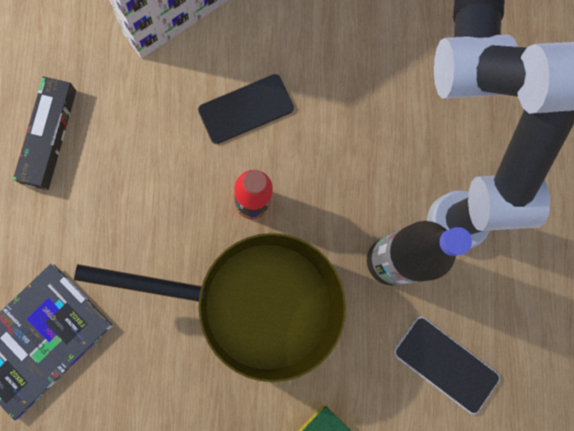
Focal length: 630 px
<question>What's the camera depth reading for the phone seen at column 447, row 365?</question>
<answer>~96.7 centimeters</answer>
<question>How much is the distance from the bottle seen at column 253, row 193 to the box seen at column 45, row 133?</question>
<answer>~35.2 centimeters</answer>
<question>Quick one: depth of the surface at column 455, row 224?</question>
<answer>~93.8 centimeters</answer>
<question>closer one? the pot seen at column 257, row 304 / the bottle seen at column 253, row 193</question>
<answer>the bottle</answer>
